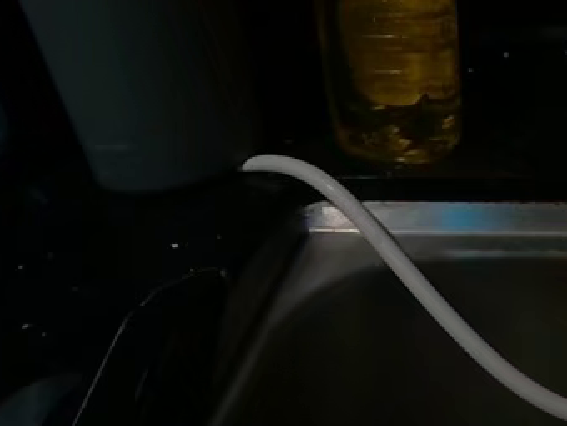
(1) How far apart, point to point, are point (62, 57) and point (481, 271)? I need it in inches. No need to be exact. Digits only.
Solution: 10
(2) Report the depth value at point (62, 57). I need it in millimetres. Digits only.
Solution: 395
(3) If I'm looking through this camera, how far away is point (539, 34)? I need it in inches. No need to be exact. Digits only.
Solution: 16
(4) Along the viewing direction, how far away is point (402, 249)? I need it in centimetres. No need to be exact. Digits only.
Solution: 37
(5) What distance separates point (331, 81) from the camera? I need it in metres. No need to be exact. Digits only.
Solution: 0.42
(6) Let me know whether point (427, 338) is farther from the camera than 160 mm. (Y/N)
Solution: Y
